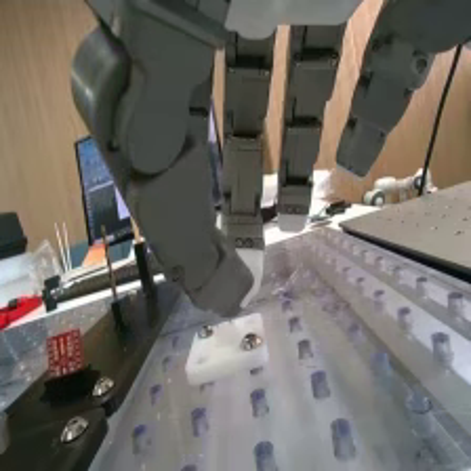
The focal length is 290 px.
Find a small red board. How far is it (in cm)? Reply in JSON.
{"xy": [66, 352], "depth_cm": 15.5}
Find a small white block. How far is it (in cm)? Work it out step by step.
Position in the image: (226, 350)
Endpoints: (188, 359), (264, 339)
Apparent size = √((264 - 188)² + (359 - 339)²) = 79 px
Real size ≈ 3.8 cm
Depth = focal length × real size / apparent size = 290 × 3.8 / 79 = 13.9 cm
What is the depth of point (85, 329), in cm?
27.5
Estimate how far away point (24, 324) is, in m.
0.366
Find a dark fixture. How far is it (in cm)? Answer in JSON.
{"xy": [131, 341], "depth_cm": 18.8}
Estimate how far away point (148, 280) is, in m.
0.293
